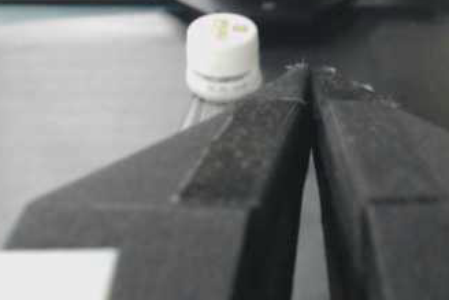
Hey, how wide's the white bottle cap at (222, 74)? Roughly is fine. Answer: 0.03 m
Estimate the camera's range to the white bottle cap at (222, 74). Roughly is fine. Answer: 0.36 m
